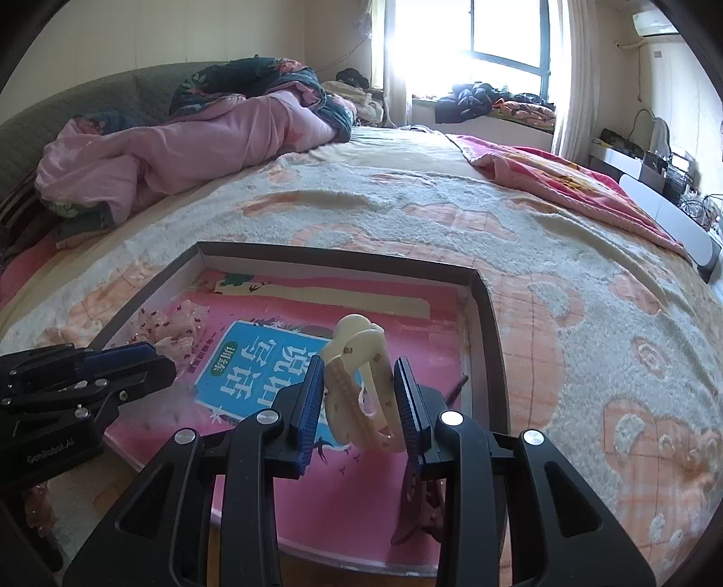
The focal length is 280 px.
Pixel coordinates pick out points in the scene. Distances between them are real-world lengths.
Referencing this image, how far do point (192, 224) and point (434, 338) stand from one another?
0.43m

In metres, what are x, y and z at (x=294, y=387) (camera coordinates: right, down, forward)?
(-0.024, 0.034, 0.098)

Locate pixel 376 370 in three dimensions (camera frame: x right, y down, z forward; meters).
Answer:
(0.008, 0.032, 0.117)

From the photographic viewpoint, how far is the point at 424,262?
0.24m

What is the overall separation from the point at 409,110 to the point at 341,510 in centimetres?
272.5

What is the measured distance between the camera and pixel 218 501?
4.28 inches

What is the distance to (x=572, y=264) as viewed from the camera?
1.012ft

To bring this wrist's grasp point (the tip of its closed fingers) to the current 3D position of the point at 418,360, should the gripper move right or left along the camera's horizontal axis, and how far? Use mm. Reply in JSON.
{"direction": "right", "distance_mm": 43}

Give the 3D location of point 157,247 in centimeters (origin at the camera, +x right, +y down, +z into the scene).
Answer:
(-32.3, -8.0, 35.5)

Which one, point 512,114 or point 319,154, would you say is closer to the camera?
point 319,154

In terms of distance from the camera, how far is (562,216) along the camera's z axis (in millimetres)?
393

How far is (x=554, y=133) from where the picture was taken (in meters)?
1.74

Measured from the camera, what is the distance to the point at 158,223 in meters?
0.43

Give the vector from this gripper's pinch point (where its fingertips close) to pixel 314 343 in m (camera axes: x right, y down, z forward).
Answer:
(-0.035, -0.001, 0.080)

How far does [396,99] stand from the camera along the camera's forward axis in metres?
1.97

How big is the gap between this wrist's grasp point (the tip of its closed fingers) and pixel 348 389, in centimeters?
1.7

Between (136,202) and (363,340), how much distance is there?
727 mm

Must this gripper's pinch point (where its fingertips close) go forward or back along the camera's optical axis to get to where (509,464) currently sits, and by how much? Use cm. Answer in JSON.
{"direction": "back", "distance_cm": 6.7}

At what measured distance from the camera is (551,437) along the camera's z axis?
0.14 meters

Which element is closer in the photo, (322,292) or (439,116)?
(322,292)

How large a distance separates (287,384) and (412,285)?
140 millimetres

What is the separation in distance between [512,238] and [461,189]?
0.595 feet

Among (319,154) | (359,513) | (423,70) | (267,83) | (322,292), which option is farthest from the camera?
(423,70)

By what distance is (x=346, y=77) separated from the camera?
6.389 ft

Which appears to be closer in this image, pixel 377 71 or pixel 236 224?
pixel 236 224

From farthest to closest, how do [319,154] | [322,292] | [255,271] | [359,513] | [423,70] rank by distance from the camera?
[423,70], [319,154], [255,271], [322,292], [359,513]

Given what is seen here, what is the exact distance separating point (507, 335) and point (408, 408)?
0.574ft
